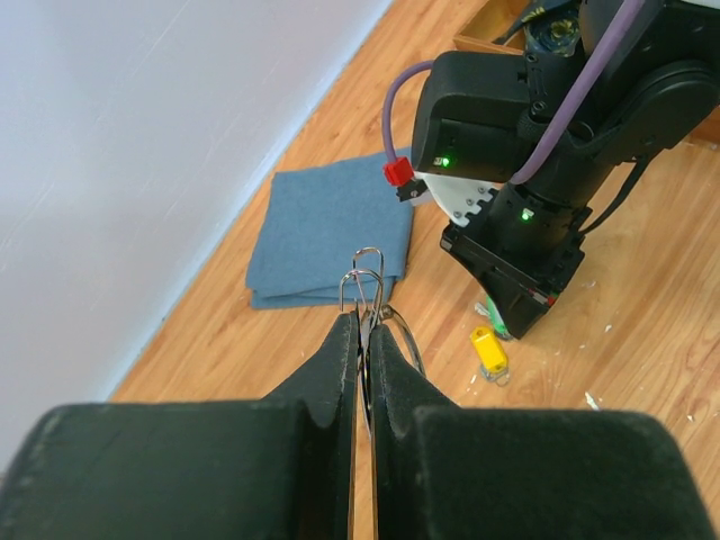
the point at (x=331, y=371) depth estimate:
9.4 cm
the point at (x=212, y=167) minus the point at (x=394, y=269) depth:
20.7 cm
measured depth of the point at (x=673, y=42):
17.8 cm
